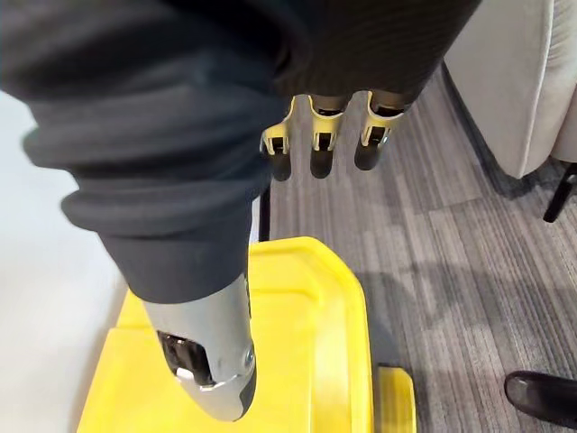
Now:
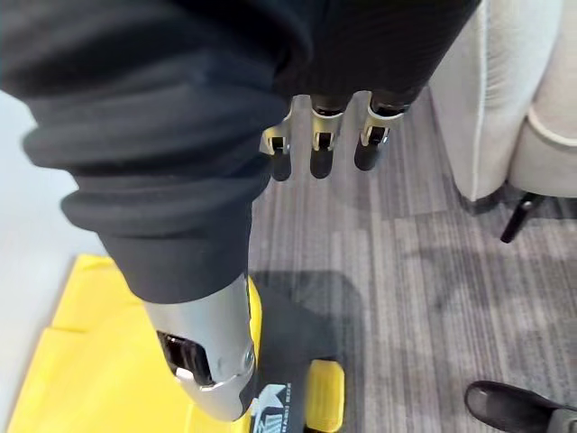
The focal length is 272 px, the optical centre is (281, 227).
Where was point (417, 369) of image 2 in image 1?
[481, 360]
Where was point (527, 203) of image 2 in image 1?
[572, 176]
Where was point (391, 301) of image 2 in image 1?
[440, 293]
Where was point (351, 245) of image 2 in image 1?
[386, 241]
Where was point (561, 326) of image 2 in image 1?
out of view
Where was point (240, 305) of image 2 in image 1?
on the gripper
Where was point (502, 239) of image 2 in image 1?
[545, 219]
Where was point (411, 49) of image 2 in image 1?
on the gripper
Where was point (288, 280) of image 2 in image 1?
hidden
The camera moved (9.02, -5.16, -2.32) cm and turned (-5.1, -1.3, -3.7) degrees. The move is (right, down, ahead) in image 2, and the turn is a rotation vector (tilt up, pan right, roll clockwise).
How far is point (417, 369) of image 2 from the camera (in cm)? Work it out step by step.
In image 1: (481, 360)
Lens distortion: small
Corrected for the turn = (481, 360) rotated by (5.1, 1.3, 3.7) degrees = (474, 345)
Parallax in x = 474 − 417 = 57 px
Pixels from centre = 474 − 281 = 193 px
Depth = (focal length × move right − pixels from centre × move ahead) ÷ parallax = (272 × 9.02 − 193 × (-2.32)) ÷ 57 = (2453.44 − (-447.76)) ÷ 57 = 2901.2 ÷ 57 = 50.9 cm
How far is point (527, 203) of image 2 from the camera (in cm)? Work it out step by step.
In image 1: (572, 176)
Lens distortion: small
Corrected for the turn = (572, 176) rotated by (5.1, 1.3, 3.7) degrees = (595, 169)
Parallax in x = 595 − 527 = 68 px
Pixels from centre = 595 − 281 = 314 px
Depth = (focal length × move right − pixels from centre × move ahead) ÷ parallax = (272 × 9.02 − 314 × (-2.32)) ÷ 68 = (2453.44 − (-728.48)) ÷ 68 = 3181.92 ÷ 68 = 46.8 cm
